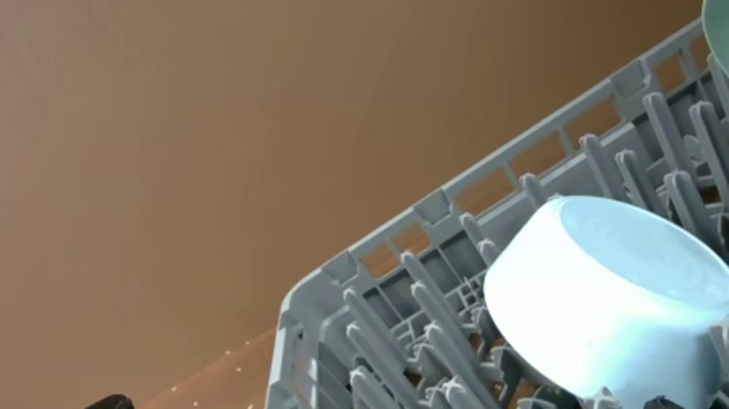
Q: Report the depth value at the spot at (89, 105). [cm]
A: Roughly 59.3 cm.
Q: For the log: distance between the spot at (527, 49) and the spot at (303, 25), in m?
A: Roughly 0.239 m.
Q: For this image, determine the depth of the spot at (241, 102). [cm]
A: Roughly 58.8 cm.
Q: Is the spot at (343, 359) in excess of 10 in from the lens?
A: Yes.
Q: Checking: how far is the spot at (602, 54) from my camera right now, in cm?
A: Roughly 56.0 cm.
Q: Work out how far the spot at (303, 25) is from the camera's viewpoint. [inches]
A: Roughly 22.0 in.
